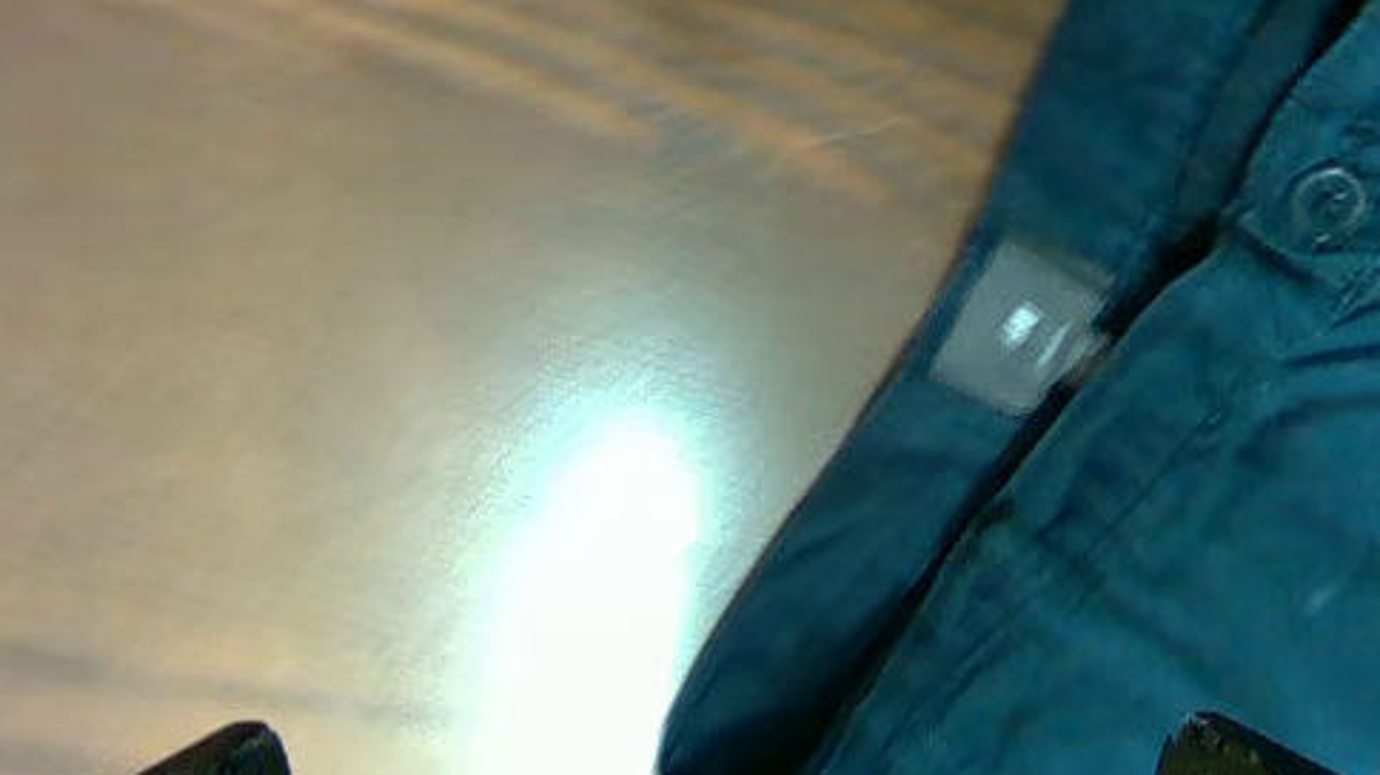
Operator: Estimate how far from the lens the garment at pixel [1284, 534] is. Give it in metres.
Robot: 0.252
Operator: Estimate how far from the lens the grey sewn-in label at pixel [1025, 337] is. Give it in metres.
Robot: 0.238
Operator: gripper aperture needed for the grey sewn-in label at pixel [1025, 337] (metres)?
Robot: 0.035
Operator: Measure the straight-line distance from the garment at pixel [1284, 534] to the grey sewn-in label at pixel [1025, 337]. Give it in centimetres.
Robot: 9.3
